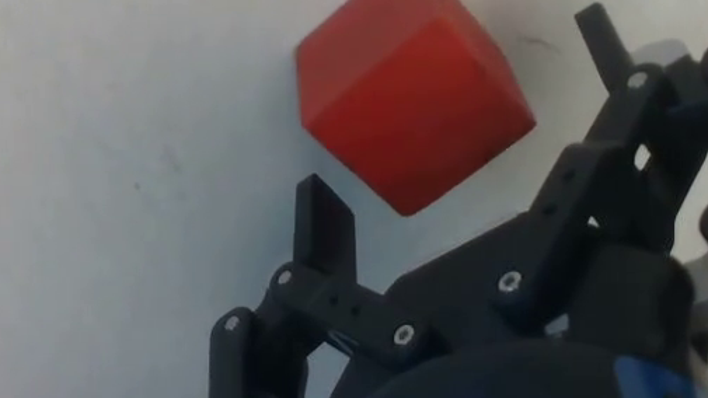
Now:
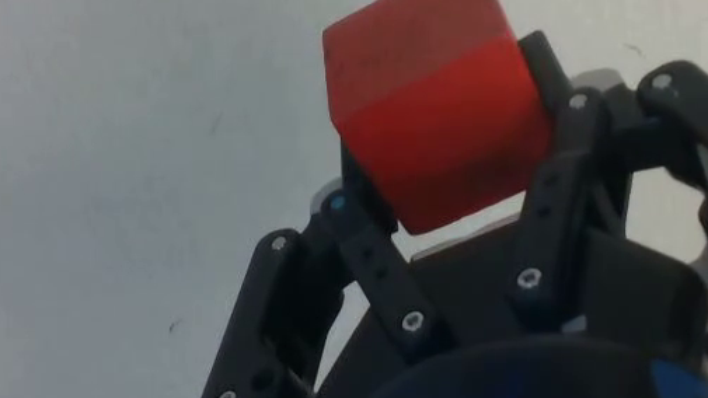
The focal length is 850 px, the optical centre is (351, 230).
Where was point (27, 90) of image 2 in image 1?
out of view
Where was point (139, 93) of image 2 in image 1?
out of view
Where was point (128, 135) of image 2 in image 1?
out of view
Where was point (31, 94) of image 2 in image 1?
out of view
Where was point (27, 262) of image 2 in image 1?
out of view
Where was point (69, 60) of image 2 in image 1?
out of view
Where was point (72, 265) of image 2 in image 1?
out of view
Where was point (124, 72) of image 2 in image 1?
out of view
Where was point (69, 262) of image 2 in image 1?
out of view
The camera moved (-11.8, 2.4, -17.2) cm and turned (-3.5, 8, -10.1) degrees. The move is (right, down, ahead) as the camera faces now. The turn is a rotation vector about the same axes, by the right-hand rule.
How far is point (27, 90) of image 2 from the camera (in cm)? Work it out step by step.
Same point in image 1: out of view, so can't triangulate
Depth by eye: about 44.5 cm
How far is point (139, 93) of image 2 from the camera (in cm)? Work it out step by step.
Same point in image 1: out of view, so can't triangulate
Depth by eye: about 45.1 cm
